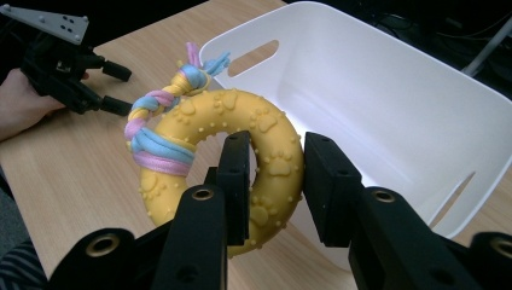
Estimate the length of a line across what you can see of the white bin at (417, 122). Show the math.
Actual span ≈ 25.9 cm
Edge pixels: (251, 21), (496, 181)
Apparent span = √((496 − 251)² + (181 − 21)²) = 293 px
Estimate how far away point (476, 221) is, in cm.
31.4
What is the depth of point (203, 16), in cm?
55.8
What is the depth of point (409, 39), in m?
1.631
